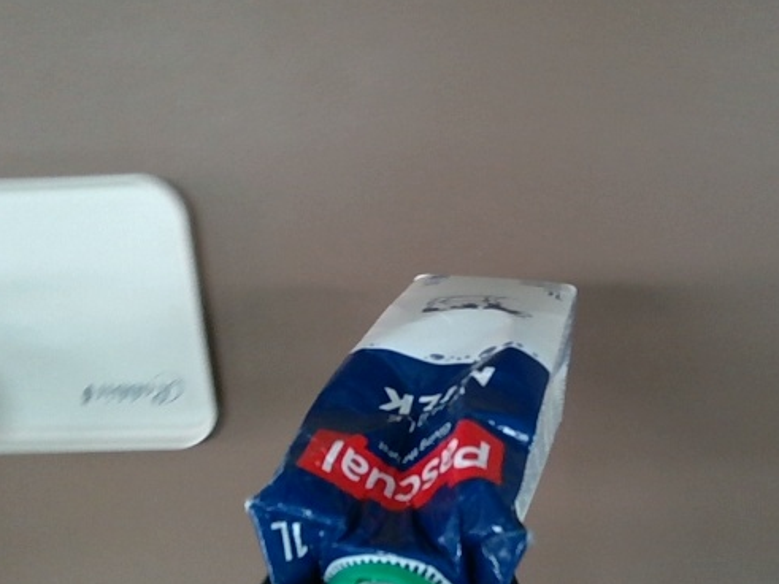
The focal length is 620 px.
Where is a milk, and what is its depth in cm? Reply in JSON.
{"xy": [424, 429], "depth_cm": 15.2}
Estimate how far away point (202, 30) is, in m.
0.425
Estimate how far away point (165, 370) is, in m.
0.497
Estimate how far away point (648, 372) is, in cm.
48.7
